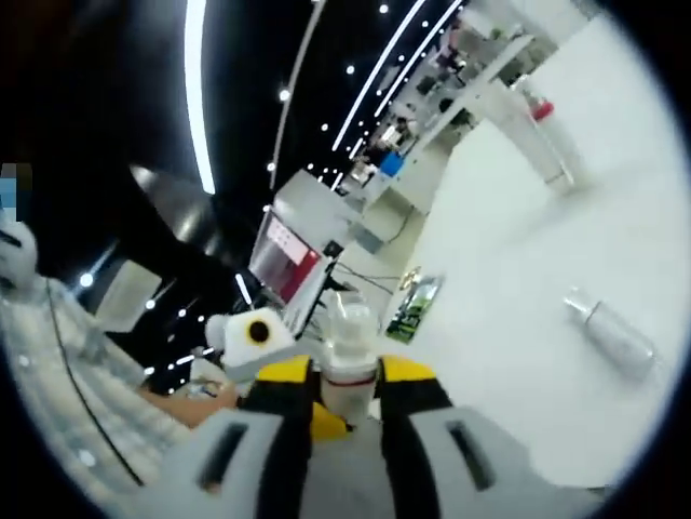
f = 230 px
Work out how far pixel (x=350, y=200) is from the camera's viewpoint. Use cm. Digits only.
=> 412.5
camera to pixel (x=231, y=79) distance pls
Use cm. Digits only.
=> 176.3
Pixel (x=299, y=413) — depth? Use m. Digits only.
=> 0.063
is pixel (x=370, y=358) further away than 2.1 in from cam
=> Yes
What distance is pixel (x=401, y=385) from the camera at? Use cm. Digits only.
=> 8.2
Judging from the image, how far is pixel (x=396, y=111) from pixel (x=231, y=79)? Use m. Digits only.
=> 3.962
